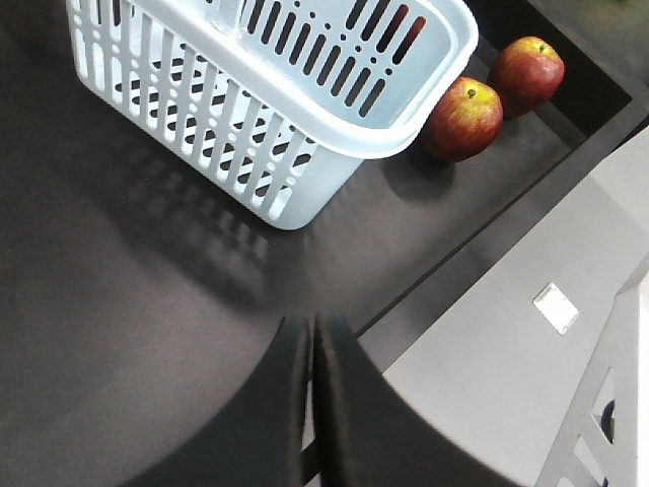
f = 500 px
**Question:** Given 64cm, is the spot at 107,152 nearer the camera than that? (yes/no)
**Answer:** yes

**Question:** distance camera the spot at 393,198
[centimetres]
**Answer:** about 45.5cm

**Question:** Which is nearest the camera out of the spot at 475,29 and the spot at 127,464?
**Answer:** the spot at 127,464

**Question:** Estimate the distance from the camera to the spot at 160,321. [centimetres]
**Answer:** about 32.6cm

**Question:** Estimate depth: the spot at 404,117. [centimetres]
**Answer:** about 30.1cm

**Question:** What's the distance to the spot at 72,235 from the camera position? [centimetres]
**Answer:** about 33.5cm

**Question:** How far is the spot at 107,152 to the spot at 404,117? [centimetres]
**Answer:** about 22.2cm

